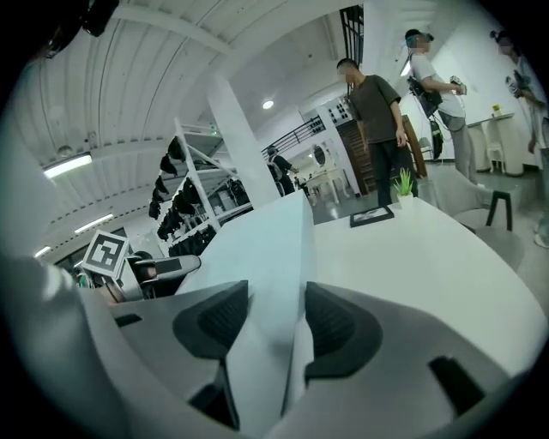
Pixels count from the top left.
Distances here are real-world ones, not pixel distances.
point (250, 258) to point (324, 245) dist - 35 cm
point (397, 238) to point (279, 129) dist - 748 cm
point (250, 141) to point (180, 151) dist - 70 cm
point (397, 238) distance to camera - 26 cm
